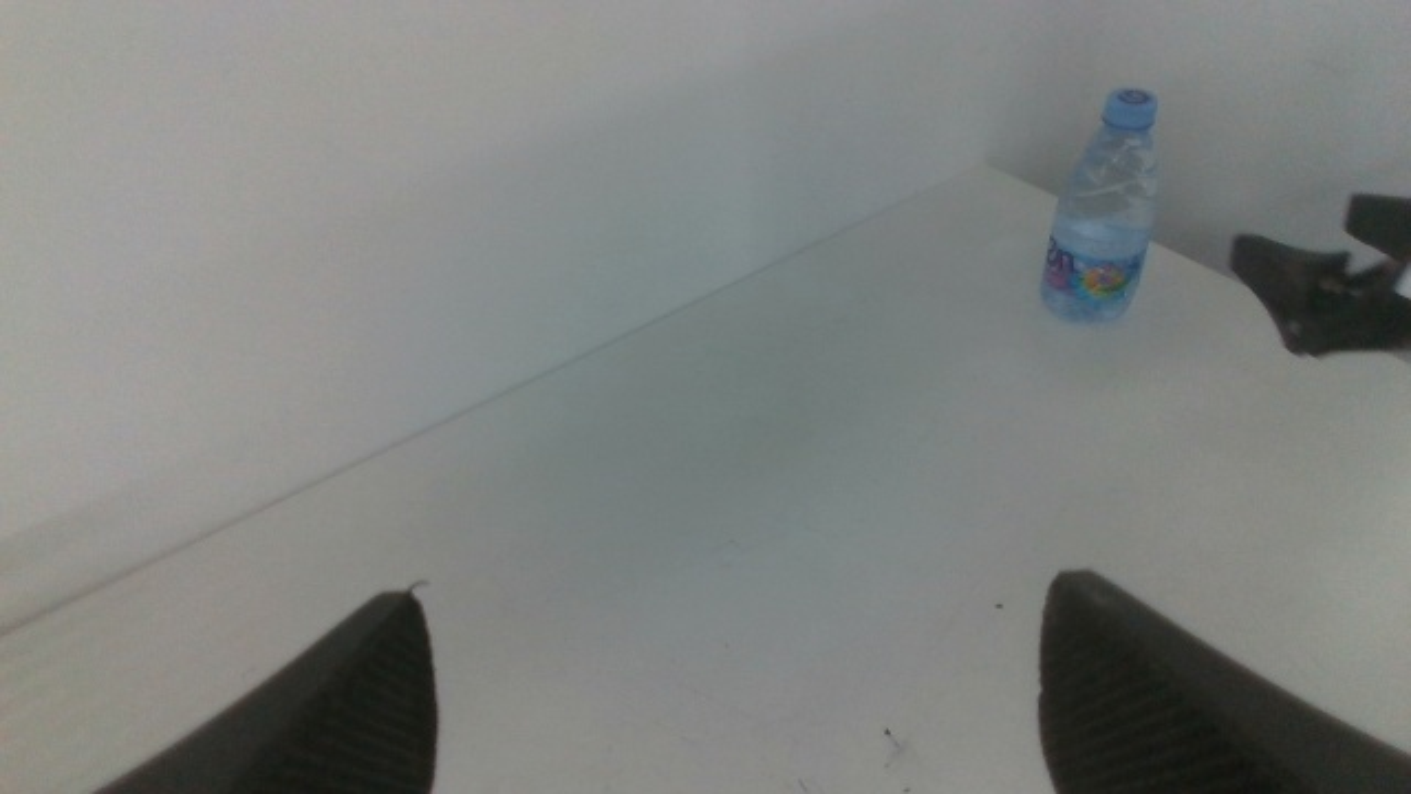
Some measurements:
[request] how long the bottle located at [1101, 210] is? Tell me briefly.
[reply] The overall length of the bottle located at [1101, 210] works out to 6.3 in.
[request] Determine the physical width of the bottle located at [1101, 210]. Tell me briefly.
[reply] Measured across, the bottle located at [1101, 210] comes to 2.5 in.
